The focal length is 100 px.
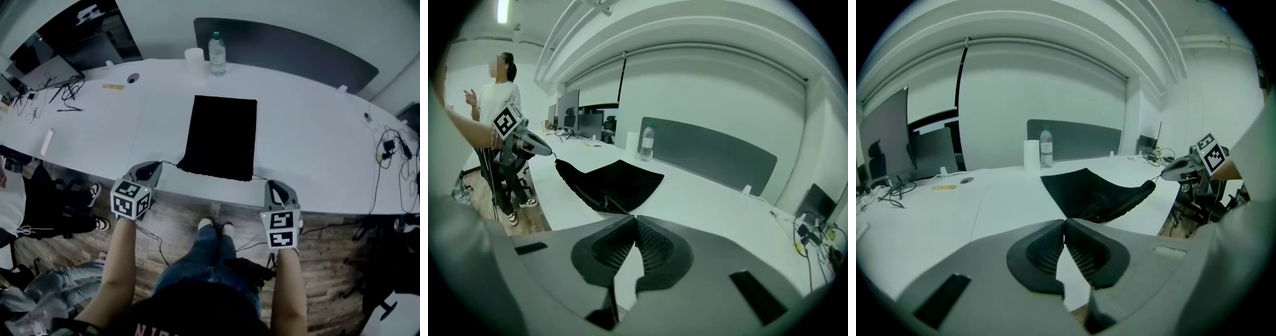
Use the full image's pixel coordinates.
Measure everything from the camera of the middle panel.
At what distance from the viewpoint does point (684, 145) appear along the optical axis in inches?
19.81

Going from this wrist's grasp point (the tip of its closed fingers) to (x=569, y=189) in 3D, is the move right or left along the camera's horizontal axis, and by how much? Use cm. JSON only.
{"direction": "left", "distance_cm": 19.8}

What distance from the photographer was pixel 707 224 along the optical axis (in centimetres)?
21.4

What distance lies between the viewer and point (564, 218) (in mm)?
177

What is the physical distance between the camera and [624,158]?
0.587 meters

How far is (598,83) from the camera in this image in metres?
1.049

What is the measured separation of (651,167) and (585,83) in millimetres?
1766

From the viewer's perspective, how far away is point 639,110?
2.821ft

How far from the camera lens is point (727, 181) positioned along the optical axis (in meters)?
0.417

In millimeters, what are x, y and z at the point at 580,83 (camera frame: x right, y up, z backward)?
(-1002, 1453, -1276)

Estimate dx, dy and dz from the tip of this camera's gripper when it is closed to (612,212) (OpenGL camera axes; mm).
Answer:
(-52, -52, -108)

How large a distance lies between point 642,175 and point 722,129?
66.4 centimetres

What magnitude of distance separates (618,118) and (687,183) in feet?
3.166

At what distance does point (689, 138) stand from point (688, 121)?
0.976 feet

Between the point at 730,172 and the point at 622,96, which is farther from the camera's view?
the point at 622,96

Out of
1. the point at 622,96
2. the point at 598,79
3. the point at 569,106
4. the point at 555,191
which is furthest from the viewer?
the point at 598,79

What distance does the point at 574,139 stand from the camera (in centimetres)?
86.9

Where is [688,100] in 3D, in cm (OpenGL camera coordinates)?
(38.1, 51.1, -62.3)

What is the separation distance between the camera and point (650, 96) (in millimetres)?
768

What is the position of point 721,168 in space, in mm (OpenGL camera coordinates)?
(430, -4, -424)

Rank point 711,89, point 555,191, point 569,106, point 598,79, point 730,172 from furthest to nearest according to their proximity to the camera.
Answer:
point 598,79, point 569,106, point 711,89, point 730,172, point 555,191

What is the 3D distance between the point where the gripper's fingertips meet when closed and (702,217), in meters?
0.244

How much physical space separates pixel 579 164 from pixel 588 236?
434 millimetres

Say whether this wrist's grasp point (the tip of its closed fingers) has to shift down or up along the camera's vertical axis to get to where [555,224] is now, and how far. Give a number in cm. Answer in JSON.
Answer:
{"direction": "down", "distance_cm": 6.7}

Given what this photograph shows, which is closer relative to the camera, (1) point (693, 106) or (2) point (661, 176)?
(2) point (661, 176)

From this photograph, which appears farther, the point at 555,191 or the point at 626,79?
the point at 626,79

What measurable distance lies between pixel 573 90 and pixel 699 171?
117.3cm
